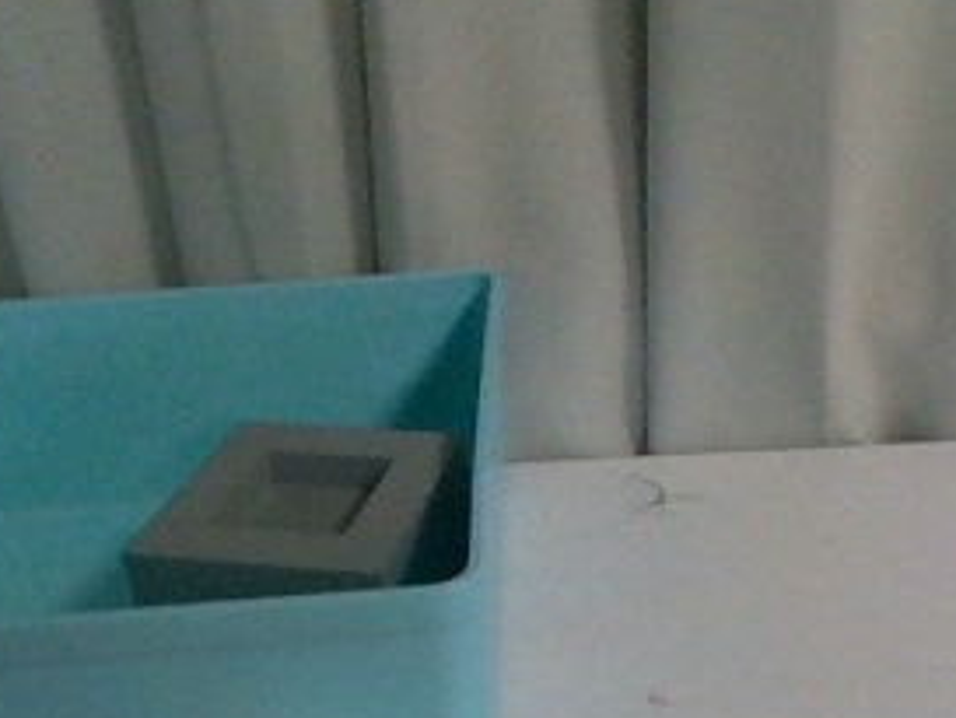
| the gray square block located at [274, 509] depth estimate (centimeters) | 49 |
